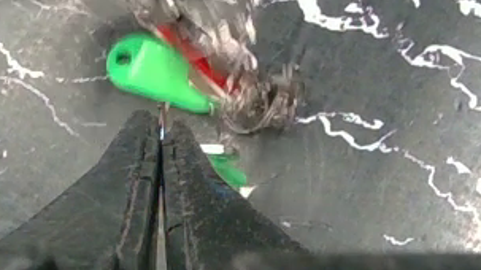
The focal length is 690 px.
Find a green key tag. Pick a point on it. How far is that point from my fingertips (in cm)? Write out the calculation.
Where the fingertips would meet: at (159, 126), depth ≈ 14.9 cm
Green key tag: at (146, 69), depth ≈ 25.1 cm
Ahead = object depth − fingertip depth = 25.1 − 14.9 = 10.2 cm
Right of the fingertips ≈ -0.6 cm
Down from the fingertips ≈ -0.9 cm
Distance = √(ahead² + right² + down²) = √(10.2² + (-0.6)² + (-0.9)²) = 10.3 cm
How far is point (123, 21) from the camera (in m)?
0.27
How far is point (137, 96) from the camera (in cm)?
26.3
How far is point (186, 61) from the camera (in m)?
0.25
